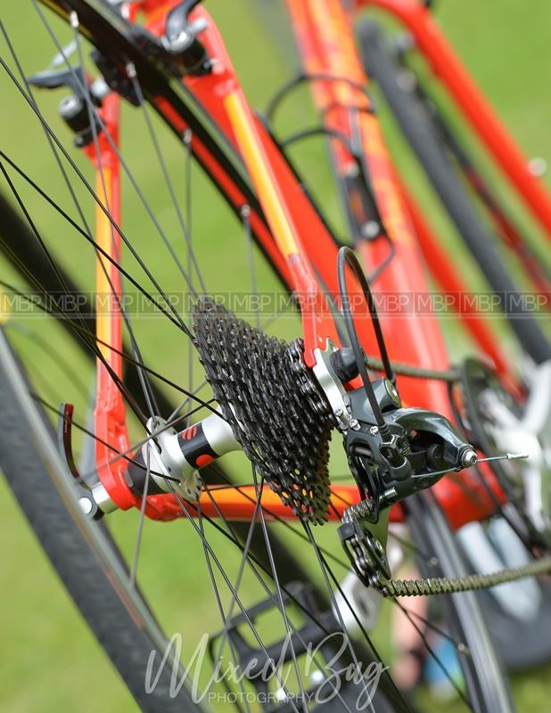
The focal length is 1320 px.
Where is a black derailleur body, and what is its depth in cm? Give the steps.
Location: (390, 469)
Opposite edges: (358, 576), (410, 408)
Apparent size = √((410 - 358)² + (576 - 408)²) = 176 px
Actual size ≈ 9.0 cm
Depth = focal length · actual size / apparent size = 1320 · 9.0 / 176 = 67.5 cm
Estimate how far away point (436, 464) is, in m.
0.698
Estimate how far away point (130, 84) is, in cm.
86.4
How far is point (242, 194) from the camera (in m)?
0.896
